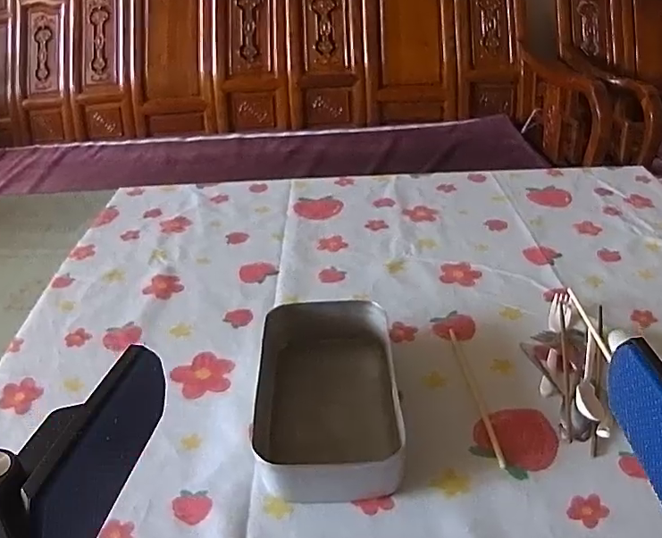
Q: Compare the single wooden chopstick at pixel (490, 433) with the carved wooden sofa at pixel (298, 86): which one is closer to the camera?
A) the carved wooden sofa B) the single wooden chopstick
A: B)
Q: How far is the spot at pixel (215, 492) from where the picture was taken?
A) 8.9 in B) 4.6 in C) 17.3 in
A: C)
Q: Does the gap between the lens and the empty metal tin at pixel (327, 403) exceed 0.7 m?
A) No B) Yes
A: A)
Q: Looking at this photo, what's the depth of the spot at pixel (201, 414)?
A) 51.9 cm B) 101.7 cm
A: A)
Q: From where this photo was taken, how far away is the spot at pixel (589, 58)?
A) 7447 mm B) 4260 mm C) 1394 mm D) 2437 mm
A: C)
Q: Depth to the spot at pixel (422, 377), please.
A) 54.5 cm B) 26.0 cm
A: A)
